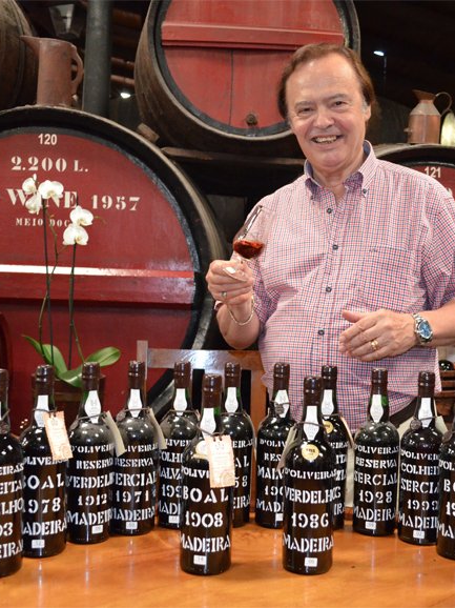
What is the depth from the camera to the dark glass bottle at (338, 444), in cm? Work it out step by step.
Edges: (323, 365), (343, 526)
Real size across the view ≈ 27.6 cm
Size in the image = √((343 − 323)² + (526 − 365)²) = 162 px
Focal length ≈ 740 px
Distance from the camera = focal length × real size ÷ size in the image = 740 × 27.6 ÷ 162 = 126.1 cm
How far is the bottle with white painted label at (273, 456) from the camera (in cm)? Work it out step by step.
Edges: (285, 362), (262, 526)
Real size across the view ≈ 29.0 cm
Size in the image = √((285 − 262)² + (526 − 362)²) = 166 px
Distance from the camera = focal length × real size ÷ size in the image = 740 × 29.0 ÷ 166 = 129.3 cm
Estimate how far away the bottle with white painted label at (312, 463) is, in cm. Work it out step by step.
Edges: (309, 376), (308, 575)
Real size across the view ≈ 29.2 cm
Size in the image = √((309 − 308)² + (575 − 376)²) = 199 px
Distance from the camera = focal length × real size ÷ size in the image = 740 × 29.2 ÷ 199 = 108.6 cm
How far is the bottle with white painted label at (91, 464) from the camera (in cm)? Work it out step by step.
Edges: (96, 362), (85, 543)
Real size across the view ≈ 29.4 cm
Size in the image = √((96 − 85)² + (543 − 362)²) = 181 px
Distance from the camera = focal length × real size ÷ size in the image = 740 × 29.4 ÷ 181 = 120.2 cm
